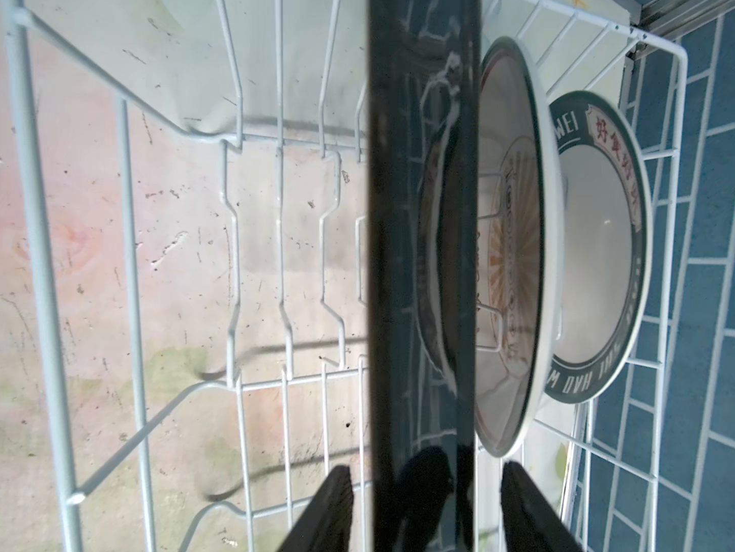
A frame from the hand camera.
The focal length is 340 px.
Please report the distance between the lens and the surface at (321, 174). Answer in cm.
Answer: 26.1
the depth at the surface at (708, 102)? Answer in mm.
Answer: 315
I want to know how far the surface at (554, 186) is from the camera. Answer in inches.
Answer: 3.8
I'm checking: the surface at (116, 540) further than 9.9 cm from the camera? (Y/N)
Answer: Y.
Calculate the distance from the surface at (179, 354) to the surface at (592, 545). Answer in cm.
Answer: 49.3
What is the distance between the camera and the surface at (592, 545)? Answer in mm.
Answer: 376
